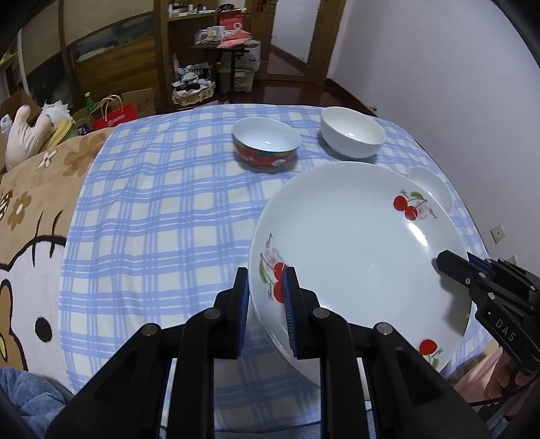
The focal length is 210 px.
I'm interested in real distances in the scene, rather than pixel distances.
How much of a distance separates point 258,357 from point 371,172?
0.700ft

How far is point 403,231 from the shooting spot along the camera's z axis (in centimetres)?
16.4

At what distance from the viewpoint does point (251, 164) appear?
0.31 meters

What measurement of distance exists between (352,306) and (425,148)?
1.44 m

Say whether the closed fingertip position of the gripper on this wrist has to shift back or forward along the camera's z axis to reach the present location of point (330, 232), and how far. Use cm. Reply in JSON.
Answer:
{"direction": "forward", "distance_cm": 3.1}

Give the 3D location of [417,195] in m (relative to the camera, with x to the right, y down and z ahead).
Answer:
(0.141, -0.023, 0.158)

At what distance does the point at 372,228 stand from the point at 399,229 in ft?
0.10

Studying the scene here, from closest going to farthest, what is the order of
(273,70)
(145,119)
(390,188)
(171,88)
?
(390,188) → (145,119) → (171,88) → (273,70)

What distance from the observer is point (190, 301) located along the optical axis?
207 mm

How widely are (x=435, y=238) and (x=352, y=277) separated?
9.5cm

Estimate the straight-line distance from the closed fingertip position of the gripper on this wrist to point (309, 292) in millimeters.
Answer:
42

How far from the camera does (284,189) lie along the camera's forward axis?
0.15 m

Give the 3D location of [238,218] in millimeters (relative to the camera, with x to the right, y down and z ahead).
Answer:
(-38, -1, 272)

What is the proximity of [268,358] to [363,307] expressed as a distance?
0.12m

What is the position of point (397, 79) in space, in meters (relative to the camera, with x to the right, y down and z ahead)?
(0.962, -1.043, 1.047)

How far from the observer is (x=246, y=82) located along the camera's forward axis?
135.9 centimetres

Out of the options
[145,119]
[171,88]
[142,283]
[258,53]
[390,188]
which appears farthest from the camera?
[258,53]

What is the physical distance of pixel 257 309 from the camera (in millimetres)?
110

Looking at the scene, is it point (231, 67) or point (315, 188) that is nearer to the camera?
point (315, 188)

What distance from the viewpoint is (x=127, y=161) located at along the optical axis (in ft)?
1.02

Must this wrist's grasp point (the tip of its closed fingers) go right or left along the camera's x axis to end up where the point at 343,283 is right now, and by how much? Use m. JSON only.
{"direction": "right", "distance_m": 0.058}

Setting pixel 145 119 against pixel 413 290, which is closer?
pixel 413 290

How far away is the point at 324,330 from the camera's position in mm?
66

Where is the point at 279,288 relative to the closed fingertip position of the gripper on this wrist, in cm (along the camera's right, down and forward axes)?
(0.9, 1.0, 0.1)

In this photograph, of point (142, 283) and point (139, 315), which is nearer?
point (139, 315)

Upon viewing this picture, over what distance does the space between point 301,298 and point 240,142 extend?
9.53 inches

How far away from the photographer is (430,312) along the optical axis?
12.8cm
